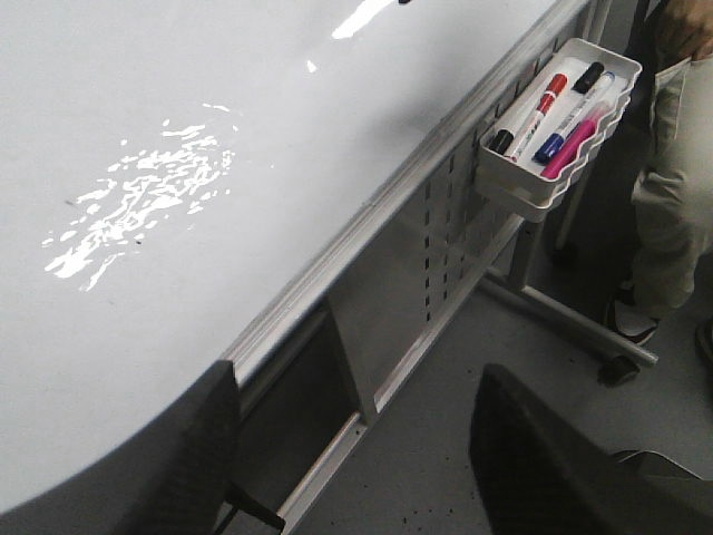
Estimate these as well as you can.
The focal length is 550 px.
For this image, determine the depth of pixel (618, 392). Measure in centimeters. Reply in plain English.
Pixel (618, 392) sits about 109.2 cm away.
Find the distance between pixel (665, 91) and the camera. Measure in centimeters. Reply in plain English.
About 80.1 cm from the camera.
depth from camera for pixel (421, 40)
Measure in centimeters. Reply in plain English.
Around 35.1 cm.
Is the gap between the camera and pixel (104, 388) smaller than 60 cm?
Yes.
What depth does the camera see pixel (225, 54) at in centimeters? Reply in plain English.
Approximately 28.3 cm.
